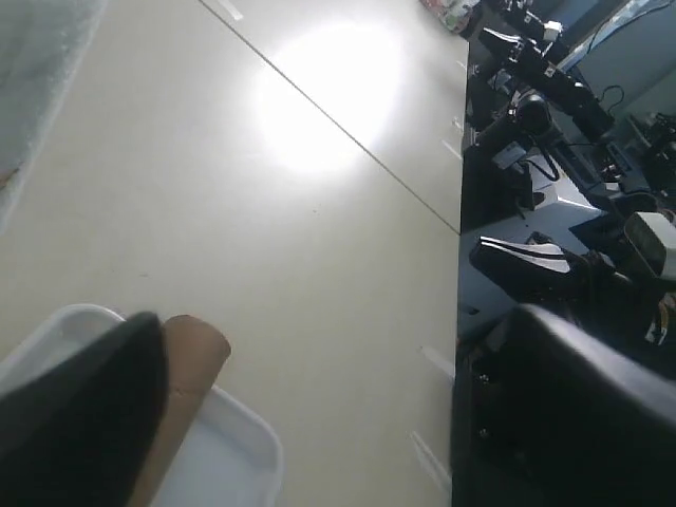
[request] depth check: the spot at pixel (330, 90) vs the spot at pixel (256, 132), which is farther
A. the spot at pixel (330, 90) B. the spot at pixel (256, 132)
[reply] A. the spot at pixel (330, 90)
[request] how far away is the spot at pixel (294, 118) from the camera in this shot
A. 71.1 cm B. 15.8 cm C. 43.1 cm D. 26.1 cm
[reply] A. 71.1 cm
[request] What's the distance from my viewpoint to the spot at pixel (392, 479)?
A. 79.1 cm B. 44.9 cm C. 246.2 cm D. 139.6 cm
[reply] B. 44.9 cm
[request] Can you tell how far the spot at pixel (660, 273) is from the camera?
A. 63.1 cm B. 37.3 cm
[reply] B. 37.3 cm
